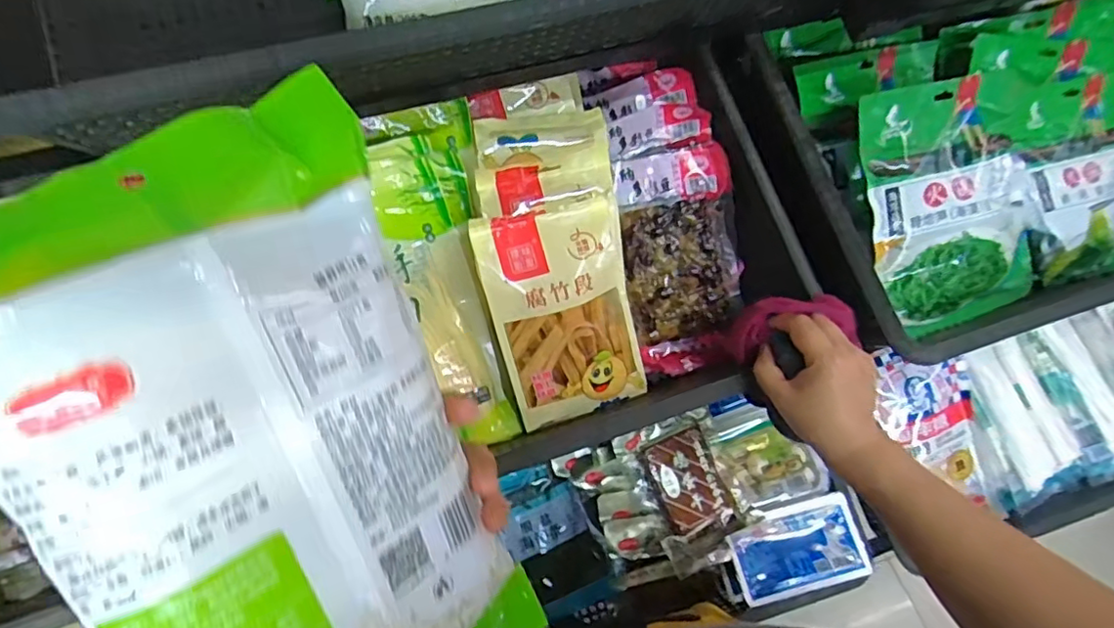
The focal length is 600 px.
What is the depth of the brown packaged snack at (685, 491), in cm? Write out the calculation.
Edges: (645, 445), (704, 565)
True size ≈ 14.7 cm
Size in pixels = √((704 - 645)² + (565 - 445)²) = 134 px
Distance from the camera = focal length · true size / size in pixels = 600 · 14.7 / 134 = 65.8 cm
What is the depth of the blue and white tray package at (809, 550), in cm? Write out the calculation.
Edges: (734, 568), (860, 533)
True size ≈ 14.6 cm
Size in pixels = √((860 - 734)² + (568 - 533)²) = 131 px
Distance from the camera = focal length · true size / size in pixels = 600 · 14.6 / 131 = 66.9 cm
